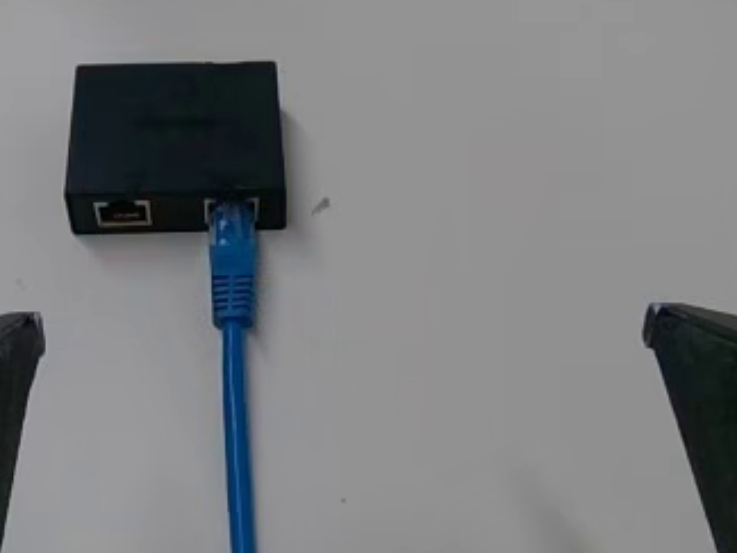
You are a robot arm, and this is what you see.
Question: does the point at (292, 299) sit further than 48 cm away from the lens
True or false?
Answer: false

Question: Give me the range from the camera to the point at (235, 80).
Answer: about 22.9 cm

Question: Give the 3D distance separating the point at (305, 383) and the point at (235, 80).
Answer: about 8.1 cm

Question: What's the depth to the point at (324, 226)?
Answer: about 23.4 cm

